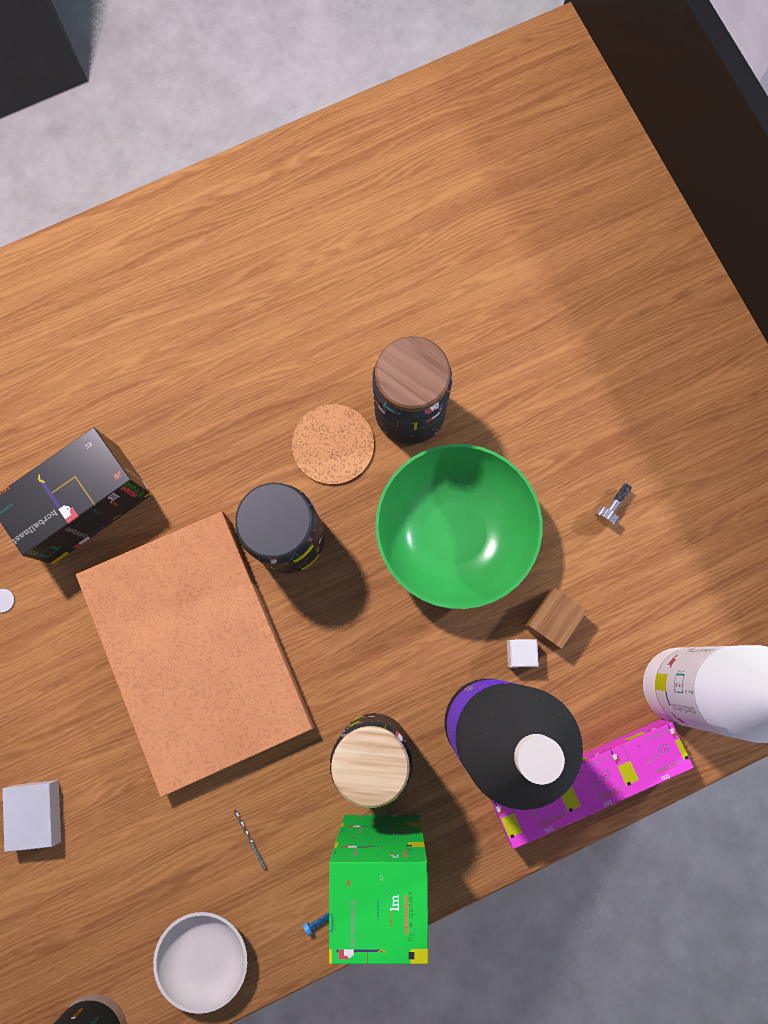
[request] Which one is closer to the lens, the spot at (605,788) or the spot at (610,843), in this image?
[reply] the spot at (605,788)
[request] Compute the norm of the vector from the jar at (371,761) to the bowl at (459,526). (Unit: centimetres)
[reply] 27.4cm
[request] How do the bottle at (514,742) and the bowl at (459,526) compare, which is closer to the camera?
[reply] the bottle
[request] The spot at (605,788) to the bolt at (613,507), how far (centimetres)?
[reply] 27.6cm
